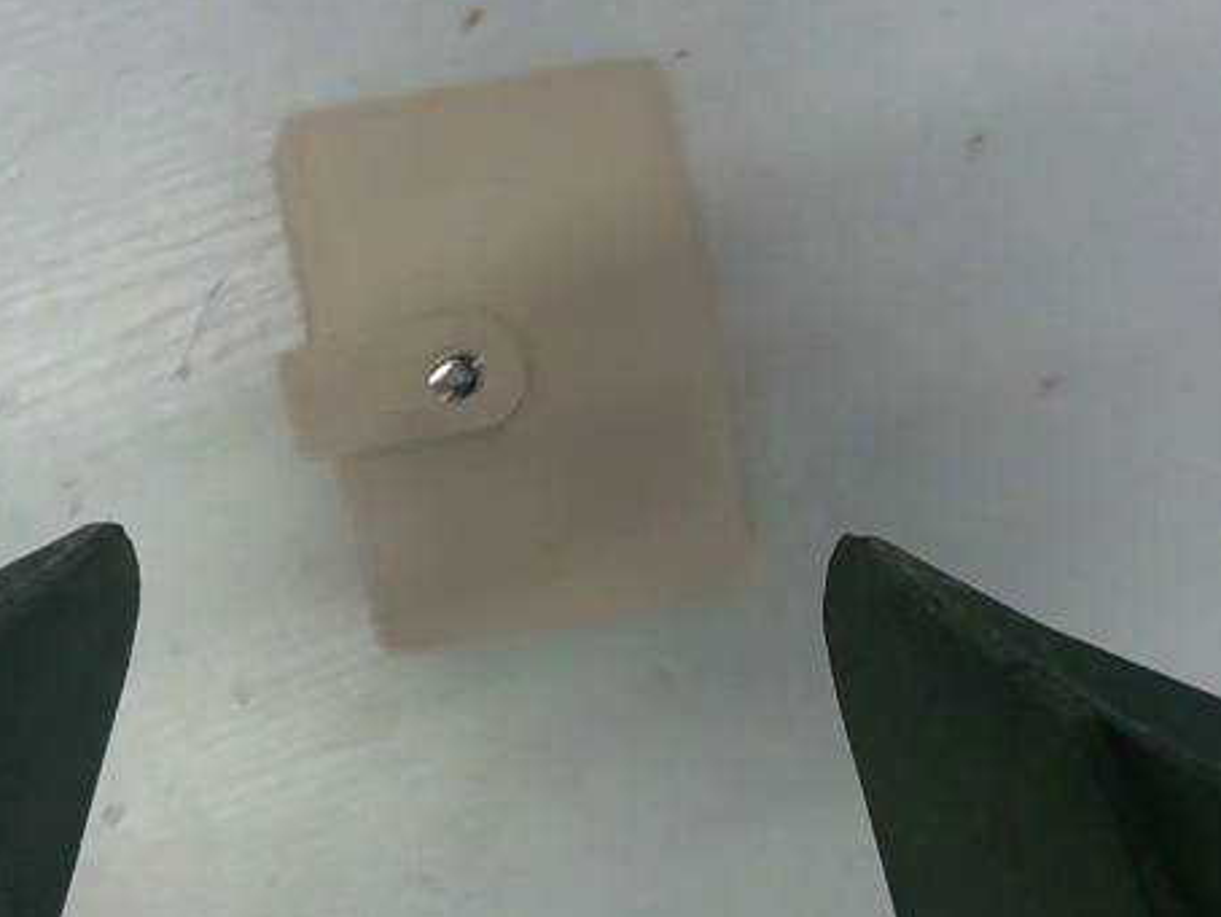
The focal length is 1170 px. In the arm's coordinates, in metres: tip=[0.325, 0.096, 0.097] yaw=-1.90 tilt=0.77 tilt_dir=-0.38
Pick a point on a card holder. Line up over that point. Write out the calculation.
Card holder: pixel (512, 348)
Spot straight below the gripper: (462, 454)
Offset right in the picture ≈ 0.011 m
Offset up in the picture ≈ 0.022 m
Picture right, in the arm's axes = (cos(yaw), sin(yaw)) = (cos(-1.90), sin(-1.90)) = (-0.323, -0.946)
Picture up, in the arm's axes = (-sin(yaw), cos(yaw)) = (0.946, -0.323)
Move = offset right * picture right + offset up * picture up = 0.011 * (-0.323, -0.946) + 0.022 * (0.946, -0.323) = (0.017, -0.018) m
Goal = tip + move = (0.325, 0.096) + (0.017, -0.018) = (0.342, 0.078) m
Distance to move = sqrt(0.017^2 + (-0.018)^2) = 0.025 m
Lined up before the move (within 0.02 m)? 0.025 >= 0.02, so no
